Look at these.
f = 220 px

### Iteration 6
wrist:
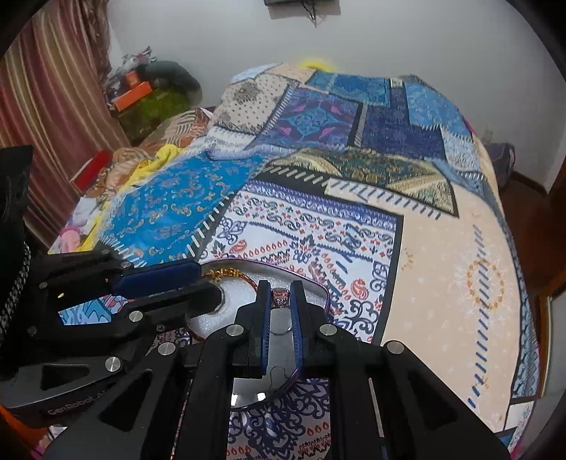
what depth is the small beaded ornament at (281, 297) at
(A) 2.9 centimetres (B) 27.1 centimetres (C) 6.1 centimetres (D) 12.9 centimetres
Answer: D
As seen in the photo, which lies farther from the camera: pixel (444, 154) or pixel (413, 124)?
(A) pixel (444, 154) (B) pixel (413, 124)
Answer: B
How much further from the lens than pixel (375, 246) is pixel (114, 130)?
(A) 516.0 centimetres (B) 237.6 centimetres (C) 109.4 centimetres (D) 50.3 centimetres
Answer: C

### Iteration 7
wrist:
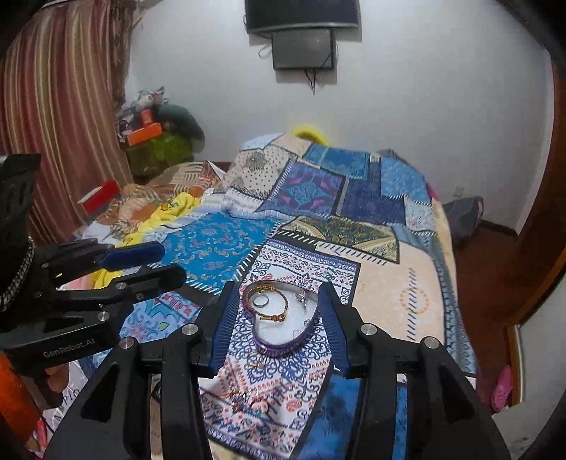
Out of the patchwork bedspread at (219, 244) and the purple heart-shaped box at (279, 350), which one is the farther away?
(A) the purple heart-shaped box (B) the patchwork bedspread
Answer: B
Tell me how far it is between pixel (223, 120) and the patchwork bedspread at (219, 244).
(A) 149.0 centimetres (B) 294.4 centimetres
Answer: A
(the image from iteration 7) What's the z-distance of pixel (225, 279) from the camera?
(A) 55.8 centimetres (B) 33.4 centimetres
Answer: B
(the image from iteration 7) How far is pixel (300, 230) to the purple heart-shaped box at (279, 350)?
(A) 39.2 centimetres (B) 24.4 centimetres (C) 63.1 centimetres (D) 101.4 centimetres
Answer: B
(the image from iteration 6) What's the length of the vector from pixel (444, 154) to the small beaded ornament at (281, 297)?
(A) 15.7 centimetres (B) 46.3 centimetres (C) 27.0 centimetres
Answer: B
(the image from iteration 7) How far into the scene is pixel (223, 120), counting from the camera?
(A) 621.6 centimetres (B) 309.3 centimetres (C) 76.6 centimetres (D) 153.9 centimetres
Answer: D
